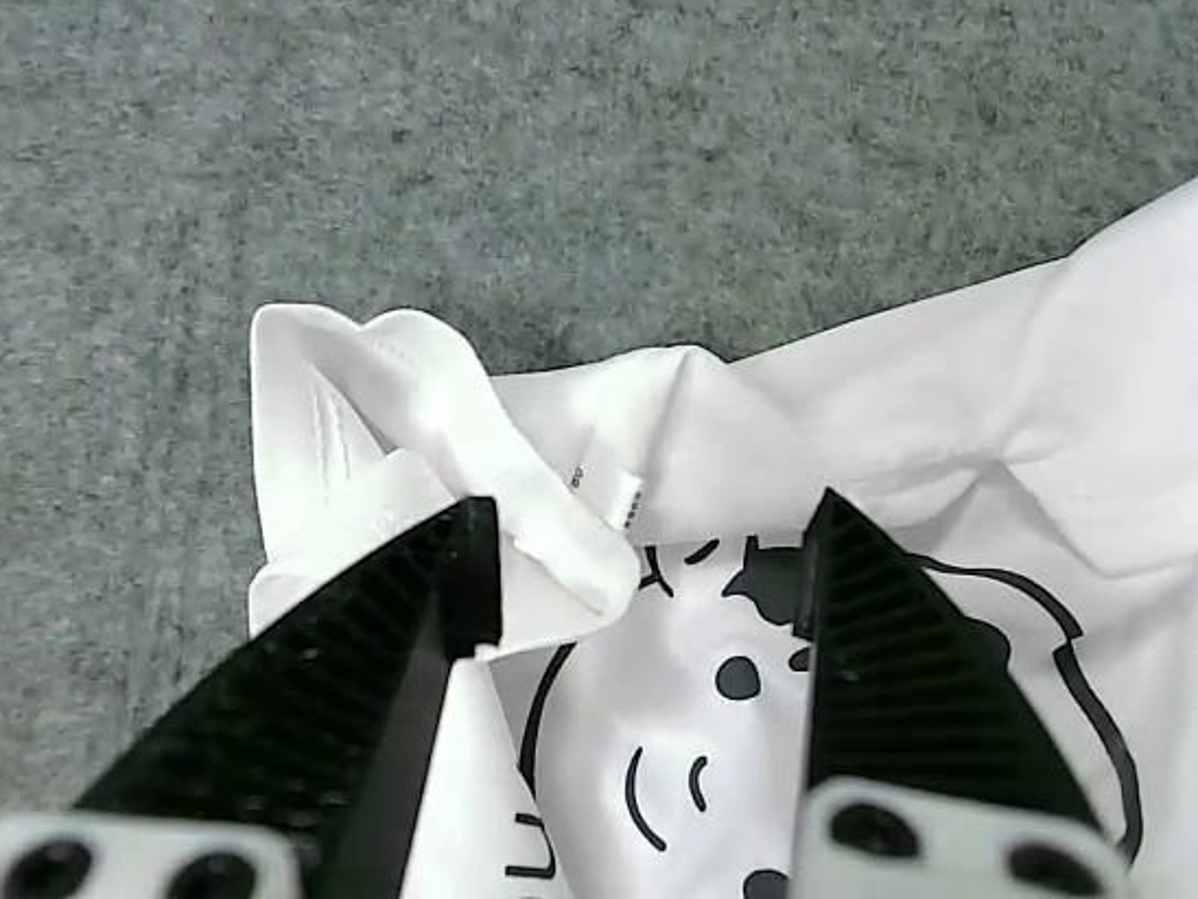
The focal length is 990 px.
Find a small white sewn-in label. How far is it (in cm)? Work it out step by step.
Position in the image: (613, 493)
Edge pixels: (582, 462), (634, 512)
Size in the image = sqrt((634 - 582)**2 + (512 - 462)**2) = 72 px
Real size ~ 1.6 cm
Distance from the camera = focal length * real size / size in the image = 990 * 1.6 / 72 = 22.0 cm
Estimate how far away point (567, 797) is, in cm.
20.5
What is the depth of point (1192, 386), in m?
0.216
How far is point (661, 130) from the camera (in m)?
0.255
